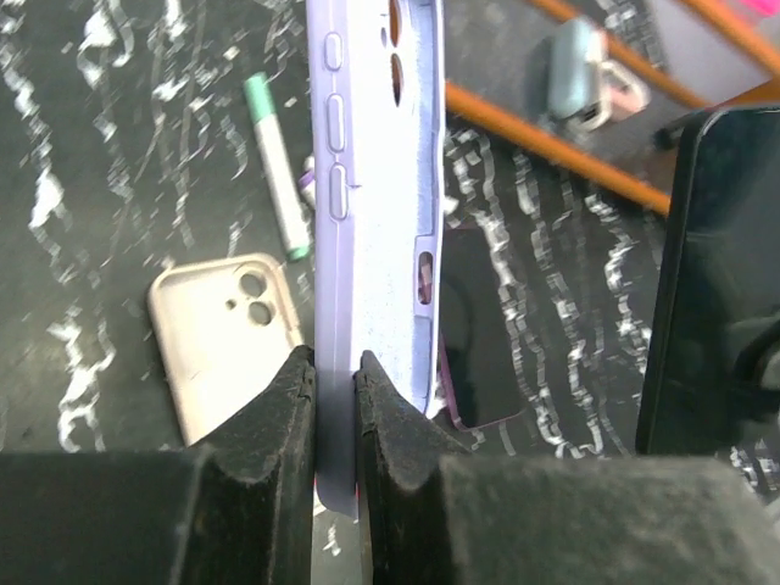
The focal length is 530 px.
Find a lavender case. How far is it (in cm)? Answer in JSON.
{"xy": [401, 73], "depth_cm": 15.6}
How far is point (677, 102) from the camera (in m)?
0.623
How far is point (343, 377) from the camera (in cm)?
12.3
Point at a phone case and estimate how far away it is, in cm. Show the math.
Pixel: (226, 323)
Endpoints: (164, 361), (298, 325)
Apparent span = √((298 − 164)² + (361 − 325)²) = 139 px
Actual span ≈ 8.1 cm
Depth = focal length × actual span / apparent span = 530 × 8.1 / 139 = 30.9 cm
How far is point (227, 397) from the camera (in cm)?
29.0
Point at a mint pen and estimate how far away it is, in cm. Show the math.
Pixel: (257, 92)
Endpoints: (252, 76), (301, 257)
Apparent span = √((301 − 252)² + (257 − 76)²) = 188 px
Actual span ≈ 12.3 cm
Depth = focal length × actual span / apparent span = 530 × 12.3 / 188 = 34.7 cm
